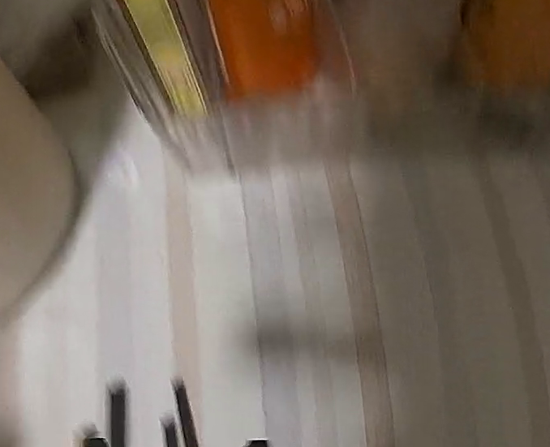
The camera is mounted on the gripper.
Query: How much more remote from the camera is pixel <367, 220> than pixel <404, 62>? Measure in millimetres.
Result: 55 millimetres
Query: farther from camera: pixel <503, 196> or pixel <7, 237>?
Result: pixel <503, 196>
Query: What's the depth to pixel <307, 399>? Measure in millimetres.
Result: 242 millimetres
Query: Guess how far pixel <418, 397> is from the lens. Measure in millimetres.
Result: 241 millimetres
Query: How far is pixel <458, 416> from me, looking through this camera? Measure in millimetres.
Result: 235 millimetres
